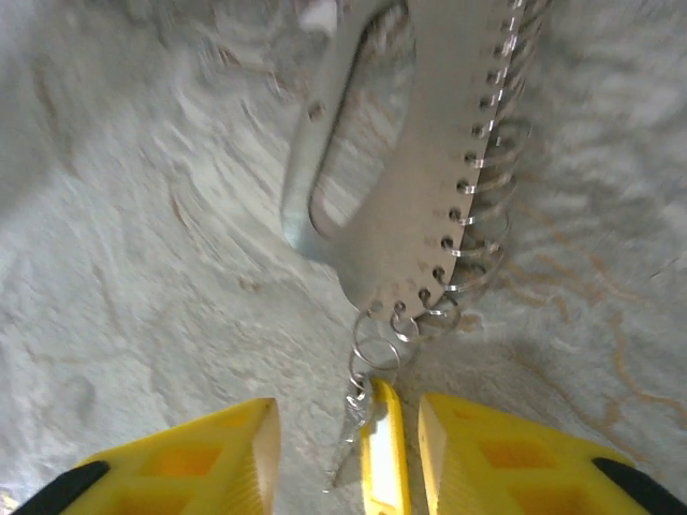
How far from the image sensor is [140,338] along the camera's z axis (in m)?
0.192

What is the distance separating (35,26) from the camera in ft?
0.975

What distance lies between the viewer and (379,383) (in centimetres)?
13.9

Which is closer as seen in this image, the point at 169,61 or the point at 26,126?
the point at 169,61

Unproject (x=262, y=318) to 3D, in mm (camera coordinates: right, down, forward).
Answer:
(-33, 24, 168)

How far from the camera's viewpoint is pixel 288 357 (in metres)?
0.160

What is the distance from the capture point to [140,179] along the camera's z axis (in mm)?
216

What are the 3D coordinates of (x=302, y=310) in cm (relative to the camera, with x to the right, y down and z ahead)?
(-1.6, 2.0, 16.2)

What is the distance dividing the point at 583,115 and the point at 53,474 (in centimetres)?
26.9

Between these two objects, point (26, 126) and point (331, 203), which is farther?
point (26, 126)

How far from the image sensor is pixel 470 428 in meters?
0.074

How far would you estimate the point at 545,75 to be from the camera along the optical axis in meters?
0.144

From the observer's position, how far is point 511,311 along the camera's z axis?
13.2 cm

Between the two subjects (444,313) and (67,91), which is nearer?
(444,313)

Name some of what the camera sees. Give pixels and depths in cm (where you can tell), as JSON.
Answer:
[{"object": "small yellow-headed key", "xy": [383, 451], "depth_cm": 13.4}, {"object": "flat metal plate", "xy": [413, 204], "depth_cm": 15.3}, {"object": "keyring", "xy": [376, 346]}]

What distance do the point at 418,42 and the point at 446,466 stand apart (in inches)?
6.14

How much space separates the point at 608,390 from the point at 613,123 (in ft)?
0.270

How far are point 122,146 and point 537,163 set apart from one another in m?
0.208
